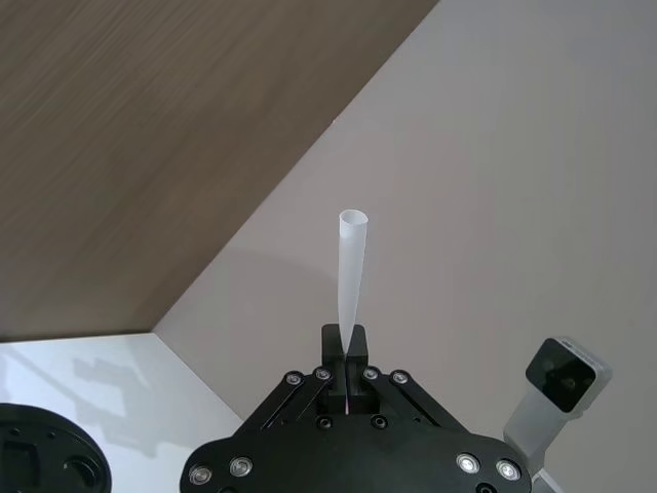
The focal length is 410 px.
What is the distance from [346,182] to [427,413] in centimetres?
55.3

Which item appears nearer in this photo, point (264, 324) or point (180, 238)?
point (180, 238)

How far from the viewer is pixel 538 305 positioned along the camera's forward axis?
59.4 centimetres

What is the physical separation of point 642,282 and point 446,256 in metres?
0.276

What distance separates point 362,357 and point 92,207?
327mm

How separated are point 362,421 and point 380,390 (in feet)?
0.076

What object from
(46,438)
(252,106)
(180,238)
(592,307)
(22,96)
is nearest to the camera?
(46,438)

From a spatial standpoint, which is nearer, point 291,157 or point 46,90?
point 46,90

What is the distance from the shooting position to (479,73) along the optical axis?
648 mm

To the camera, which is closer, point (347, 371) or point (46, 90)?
point (347, 371)

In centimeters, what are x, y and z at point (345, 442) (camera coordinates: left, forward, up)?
(-0.5, 11.3, -5.4)

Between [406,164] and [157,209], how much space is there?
0.383 m

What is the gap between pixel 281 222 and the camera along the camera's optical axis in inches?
26.15

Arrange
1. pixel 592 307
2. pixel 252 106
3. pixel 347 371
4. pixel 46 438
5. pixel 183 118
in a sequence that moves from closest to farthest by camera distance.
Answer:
1. pixel 347 371
2. pixel 46 438
3. pixel 183 118
4. pixel 252 106
5. pixel 592 307

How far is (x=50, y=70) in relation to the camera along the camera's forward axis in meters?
0.259

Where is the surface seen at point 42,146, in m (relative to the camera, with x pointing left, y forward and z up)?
(0.207, 0.291, 0.074)

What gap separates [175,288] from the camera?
0.629m

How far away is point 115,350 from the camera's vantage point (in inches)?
20.60

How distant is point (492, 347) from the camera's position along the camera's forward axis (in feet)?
1.960

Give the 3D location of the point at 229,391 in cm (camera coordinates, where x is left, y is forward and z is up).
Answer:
(15.6, 64.1, -22.8)

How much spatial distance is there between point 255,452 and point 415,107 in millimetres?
640

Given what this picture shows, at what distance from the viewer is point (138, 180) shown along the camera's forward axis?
0.396 meters

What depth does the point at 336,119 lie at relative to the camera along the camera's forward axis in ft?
2.223
